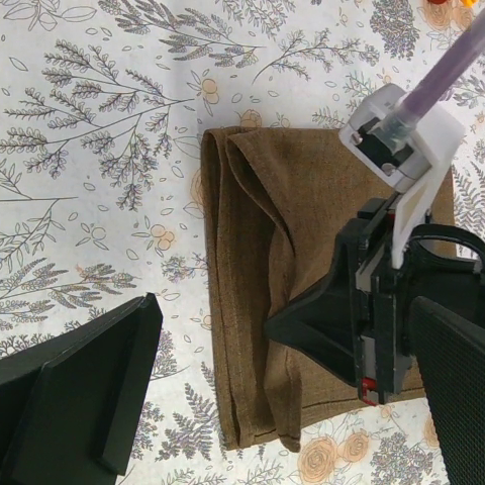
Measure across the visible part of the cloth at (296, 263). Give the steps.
Real size: about 24.7 cm
Edge pixels: (296, 129), (296, 451)
Size in pixels = 451 - 129 = 322 px
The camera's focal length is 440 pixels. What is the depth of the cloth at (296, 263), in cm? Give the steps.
Distance from the camera = focal length * real size / size in pixels = 440 * 24.7 / 322 = 33.8 cm
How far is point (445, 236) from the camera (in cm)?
20.9
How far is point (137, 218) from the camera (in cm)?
28.1
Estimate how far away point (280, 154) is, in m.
0.33
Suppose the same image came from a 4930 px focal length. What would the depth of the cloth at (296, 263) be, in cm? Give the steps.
Distance from the camera = focal length * real size / size in pixels = 4930 * 24.7 / 322 = 378.2 cm
